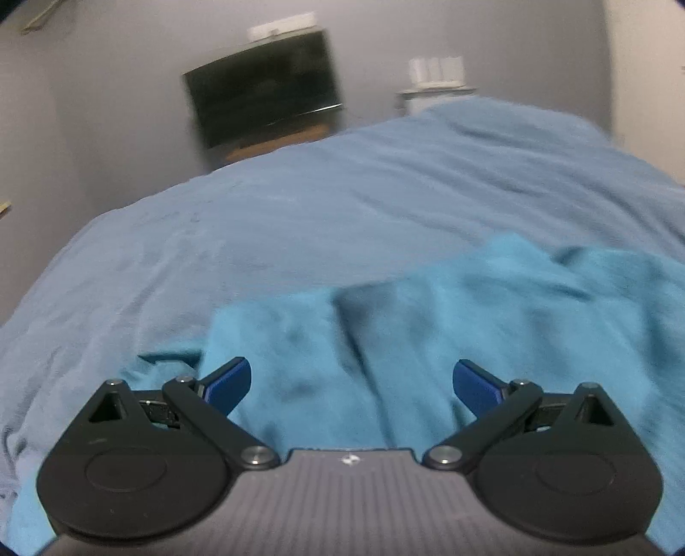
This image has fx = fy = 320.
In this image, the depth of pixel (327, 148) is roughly 29.4 inches.
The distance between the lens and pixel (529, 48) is 48.5 inches.
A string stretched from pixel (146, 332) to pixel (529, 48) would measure 84.8 inches.
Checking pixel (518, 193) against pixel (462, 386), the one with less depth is pixel (462, 386).
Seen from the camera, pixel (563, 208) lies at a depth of 14.2 inches.
